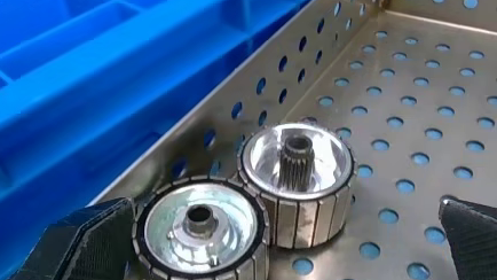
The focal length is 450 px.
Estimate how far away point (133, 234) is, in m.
0.11
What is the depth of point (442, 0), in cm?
20.9
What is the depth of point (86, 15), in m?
0.17
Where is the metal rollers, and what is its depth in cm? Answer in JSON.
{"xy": [246, 196], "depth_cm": 11.9}
